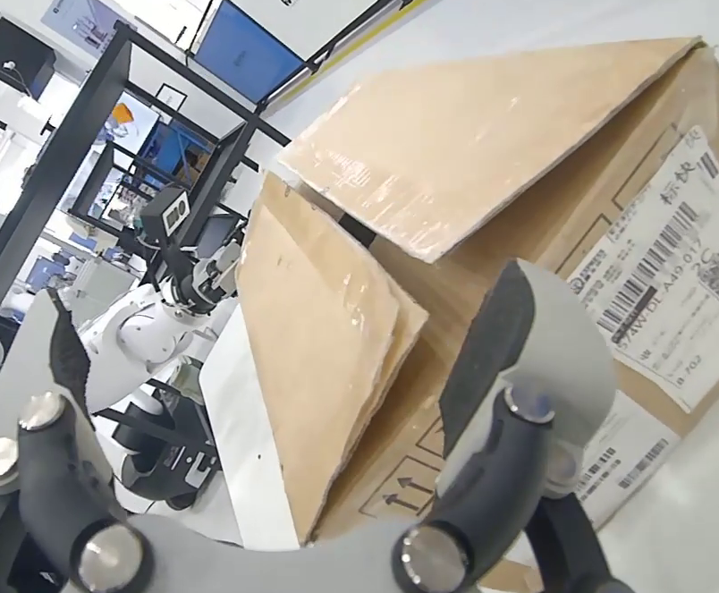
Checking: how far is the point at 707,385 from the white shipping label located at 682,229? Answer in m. 0.092
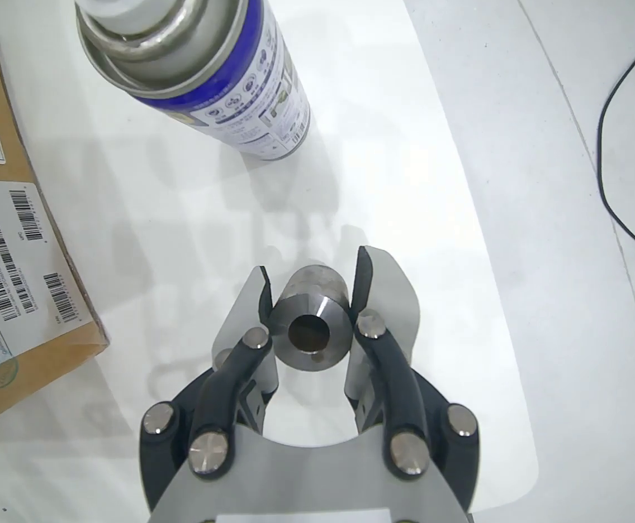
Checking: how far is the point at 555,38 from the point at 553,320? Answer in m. 0.656
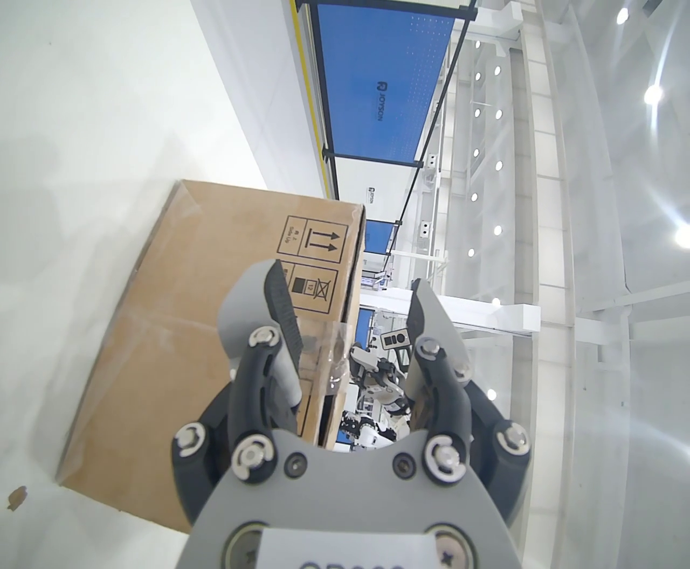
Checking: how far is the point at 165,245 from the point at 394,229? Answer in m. 4.469
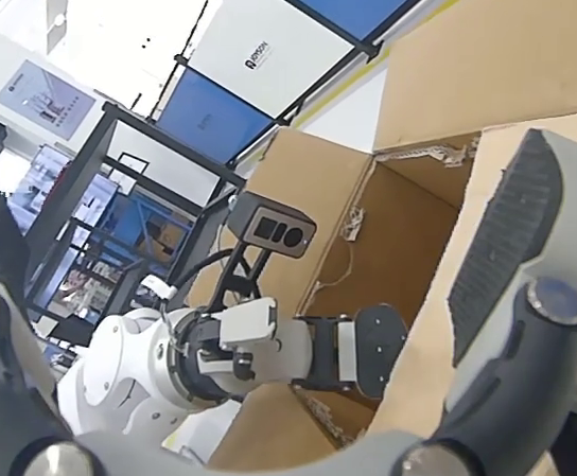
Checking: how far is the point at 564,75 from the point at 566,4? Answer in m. 0.049
